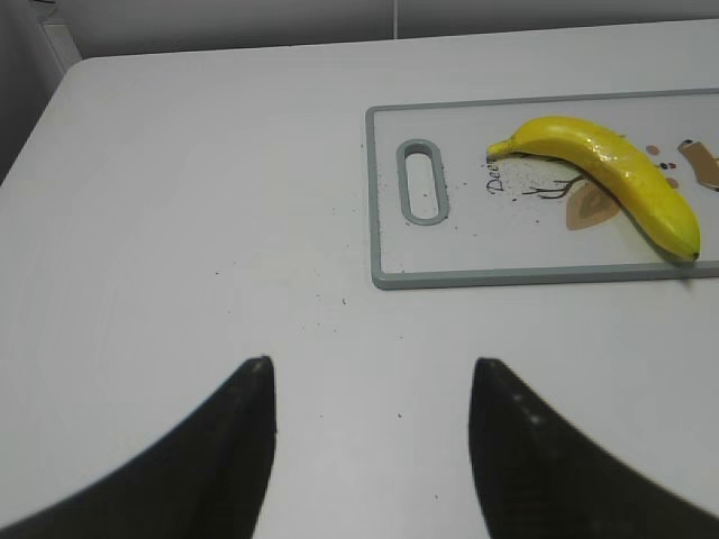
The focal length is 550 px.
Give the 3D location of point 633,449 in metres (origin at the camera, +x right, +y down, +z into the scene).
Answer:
(0.161, 0.117, 0.332)

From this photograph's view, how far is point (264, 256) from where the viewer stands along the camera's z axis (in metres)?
0.443

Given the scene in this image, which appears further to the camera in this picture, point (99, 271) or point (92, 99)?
point (92, 99)

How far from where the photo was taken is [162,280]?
0.433 m

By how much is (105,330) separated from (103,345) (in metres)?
0.013

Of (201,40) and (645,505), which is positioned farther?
(201,40)

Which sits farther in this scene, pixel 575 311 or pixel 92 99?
pixel 92 99

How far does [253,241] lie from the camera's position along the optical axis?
45.4cm

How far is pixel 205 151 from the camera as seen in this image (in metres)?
0.533

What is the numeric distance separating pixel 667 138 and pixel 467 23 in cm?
28.4

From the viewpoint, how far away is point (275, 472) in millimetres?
333

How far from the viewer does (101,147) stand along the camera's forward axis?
21.41 inches

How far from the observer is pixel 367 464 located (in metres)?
0.333

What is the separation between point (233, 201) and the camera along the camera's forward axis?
486mm

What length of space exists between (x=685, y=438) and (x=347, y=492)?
0.672 ft

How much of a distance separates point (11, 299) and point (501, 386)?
44.0 cm

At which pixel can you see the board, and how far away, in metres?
(507,240), 0.433 metres

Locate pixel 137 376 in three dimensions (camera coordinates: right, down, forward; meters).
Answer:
(-0.154, 0.084, 0.379)
